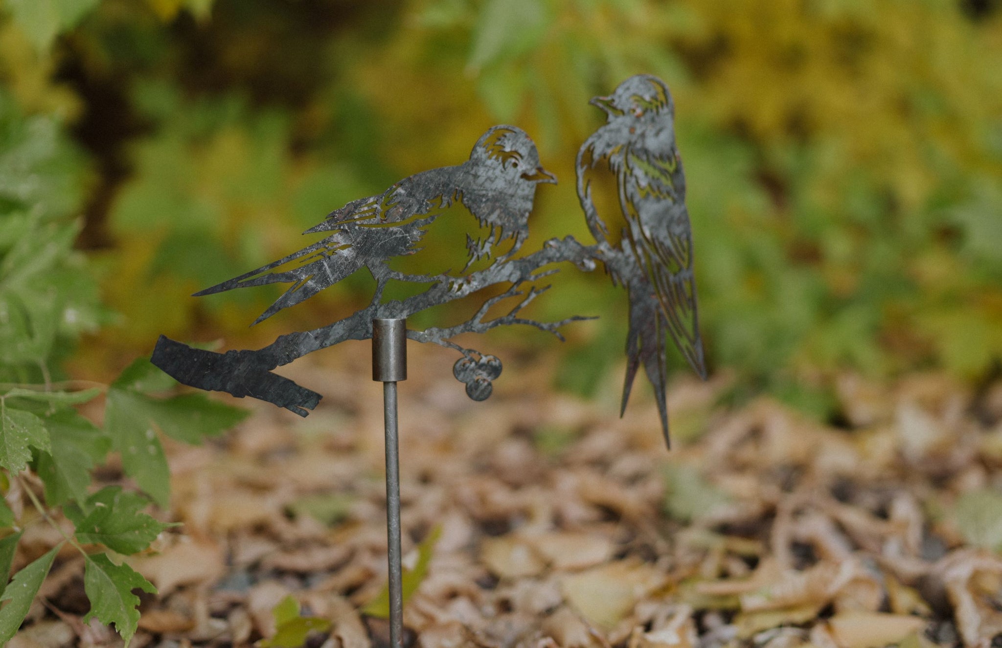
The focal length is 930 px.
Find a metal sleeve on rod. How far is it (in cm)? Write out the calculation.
Pixel: (390, 349)
Edges: (389, 382), (390, 320)
Span in pixels = sqrt((390 - 389)^2 + (382 - 320)^2) = 62 px
Actual span: about 3.4 cm
Distance from the camera = focal length * actual span / span in pixels = 930 * 3.4 / 62 = 51.0 cm
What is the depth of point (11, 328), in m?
0.58
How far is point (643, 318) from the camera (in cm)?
56.6
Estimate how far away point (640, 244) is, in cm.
56.6
